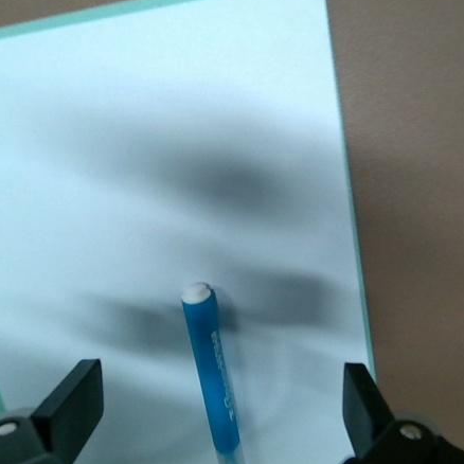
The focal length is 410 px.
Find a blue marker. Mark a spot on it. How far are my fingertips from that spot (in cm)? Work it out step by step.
Where the fingertips would meet: at (226, 372), depth ≈ 16.4 cm
Blue marker: at (200, 306), depth ≈ 20.7 cm
Ahead = object depth − fingertip depth = 20.7 − 16.4 = 4.3 cm
Right of the fingertips ≈ -1.6 cm
Down from the fingertips ≈ -1.8 cm
Distance = √(ahead² + right² + down²) = √(4.3² + (-1.6)² + (-1.8)²) = 4.9 cm
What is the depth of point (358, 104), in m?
0.196
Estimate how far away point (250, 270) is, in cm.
21.5
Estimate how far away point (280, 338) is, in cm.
22.4
